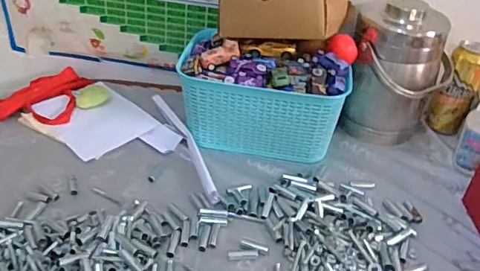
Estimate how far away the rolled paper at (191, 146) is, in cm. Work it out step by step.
Opposite edges: (157, 94), (218, 202)
Actual size ≈ 20.8 cm
Size in pixels = √((218 - 157)² + (202 - 94)²) = 124 px
Focal length ≈ 460 px
Depth = focal length · actual size / size in pixels = 460 · 20.8 / 124 = 77.2 cm
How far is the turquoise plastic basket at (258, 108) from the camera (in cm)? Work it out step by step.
Opposite edges: (175, 68), (339, 115)
Actual size ≈ 29.8 cm
Size in pixels = √((339 - 175)² + (115 - 68)²) = 171 px
Depth = focal length · actual size / size in pixels = 460 · 29.8 / 171 = 80.2 cm
